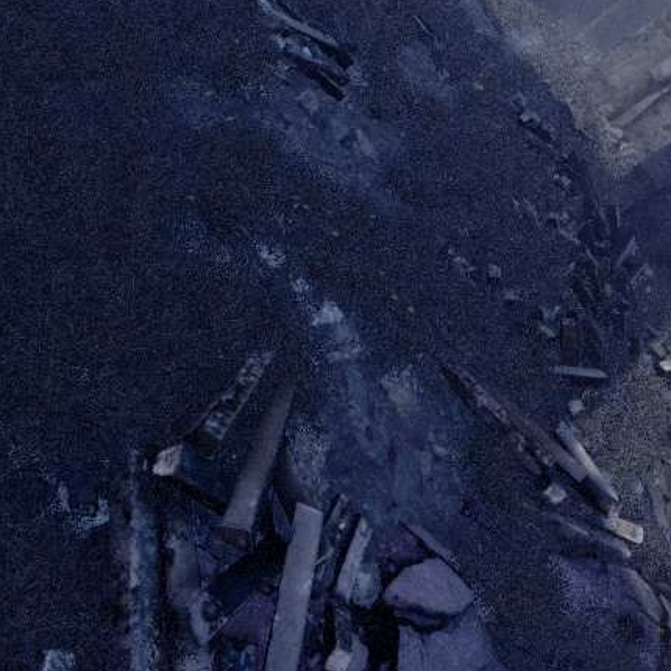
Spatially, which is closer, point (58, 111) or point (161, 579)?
point (161, 579)

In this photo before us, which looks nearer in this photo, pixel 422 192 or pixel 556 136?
pixel 422 192

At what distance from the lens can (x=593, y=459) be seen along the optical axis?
252 inches

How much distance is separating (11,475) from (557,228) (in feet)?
30.8

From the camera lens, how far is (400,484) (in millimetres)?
4374

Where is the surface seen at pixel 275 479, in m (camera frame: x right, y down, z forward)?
(-0.44, 1.03, 3.59)

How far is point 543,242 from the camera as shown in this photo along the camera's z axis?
8.64 meters

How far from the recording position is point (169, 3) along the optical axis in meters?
4.97

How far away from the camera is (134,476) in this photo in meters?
2.84

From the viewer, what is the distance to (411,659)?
351 cm

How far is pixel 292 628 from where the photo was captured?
2919 millimetres

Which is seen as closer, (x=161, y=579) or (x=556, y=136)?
(x=161, y=579)

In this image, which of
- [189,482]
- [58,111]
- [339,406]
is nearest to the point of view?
[189,482]

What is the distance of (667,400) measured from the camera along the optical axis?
338 inches

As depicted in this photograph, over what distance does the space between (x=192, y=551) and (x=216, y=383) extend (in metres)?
1.11

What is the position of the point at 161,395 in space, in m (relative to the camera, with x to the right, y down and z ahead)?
(-1.07, 0.37, 3.01)

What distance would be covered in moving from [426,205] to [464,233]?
712mm

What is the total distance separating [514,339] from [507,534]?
8.92 ft

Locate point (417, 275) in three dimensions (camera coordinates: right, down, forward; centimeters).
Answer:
(91, -69, 576)

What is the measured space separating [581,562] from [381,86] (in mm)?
6498

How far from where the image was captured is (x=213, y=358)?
3.55 m

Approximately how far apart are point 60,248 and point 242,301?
132cm

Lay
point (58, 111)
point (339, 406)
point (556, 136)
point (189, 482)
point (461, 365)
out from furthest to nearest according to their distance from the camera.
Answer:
point (556, 136), point (461, 365), point (339, 406), point (58, 111), point (189, 482)
